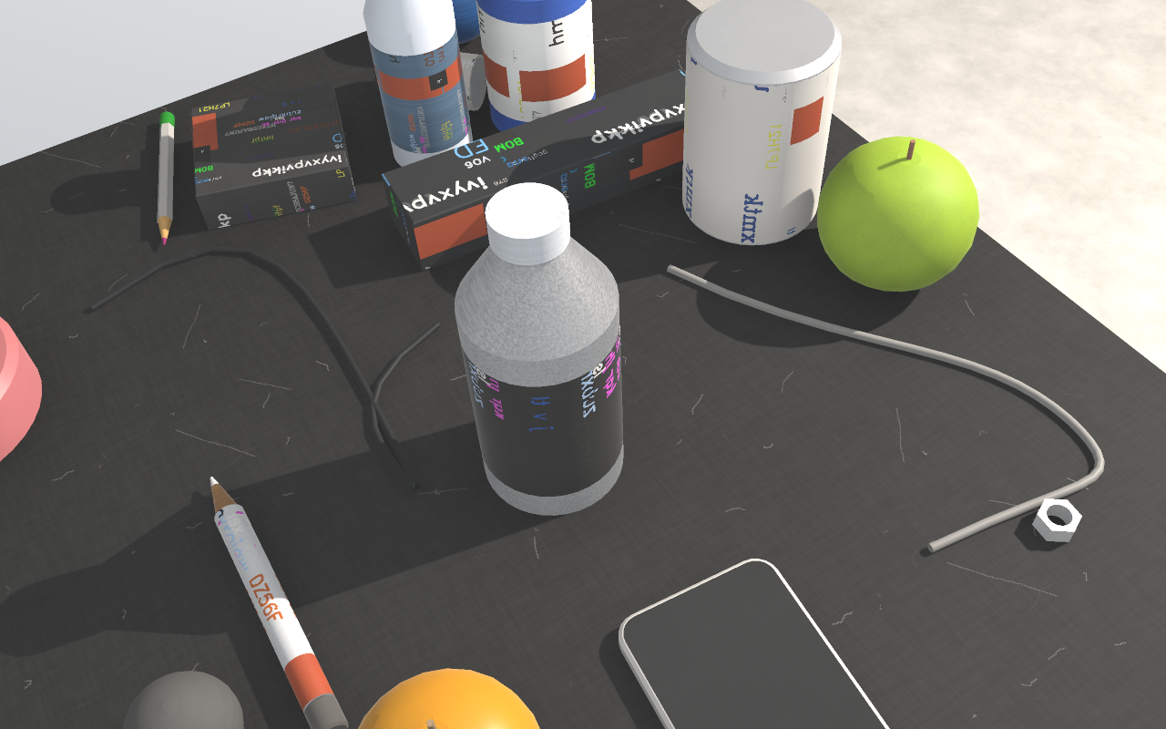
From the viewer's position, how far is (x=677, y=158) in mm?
637

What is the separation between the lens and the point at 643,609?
1.521ft

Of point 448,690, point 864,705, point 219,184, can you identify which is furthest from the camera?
point 219,184

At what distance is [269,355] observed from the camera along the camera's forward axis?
571 millimetres

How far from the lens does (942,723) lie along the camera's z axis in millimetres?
434

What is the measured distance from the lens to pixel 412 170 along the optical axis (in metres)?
0.61

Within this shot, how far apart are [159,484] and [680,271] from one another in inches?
10.83

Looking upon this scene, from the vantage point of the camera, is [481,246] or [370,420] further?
[481,246]

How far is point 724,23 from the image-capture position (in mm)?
550

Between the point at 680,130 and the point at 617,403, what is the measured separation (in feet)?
0.69

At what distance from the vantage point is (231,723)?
41.7 cm

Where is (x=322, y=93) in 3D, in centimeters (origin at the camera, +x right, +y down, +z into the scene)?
(-15.3, -15.9, 66.9)

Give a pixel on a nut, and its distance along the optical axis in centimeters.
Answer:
(1061, 512), 48.8 centimeters

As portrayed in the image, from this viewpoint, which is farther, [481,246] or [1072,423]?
[481,246]

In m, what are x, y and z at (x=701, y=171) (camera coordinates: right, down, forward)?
(0.061, -0.098, 0.581)

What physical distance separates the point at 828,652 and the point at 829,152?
1.038 feet

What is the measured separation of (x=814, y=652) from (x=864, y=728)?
34 mm

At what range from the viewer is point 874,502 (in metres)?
0.50
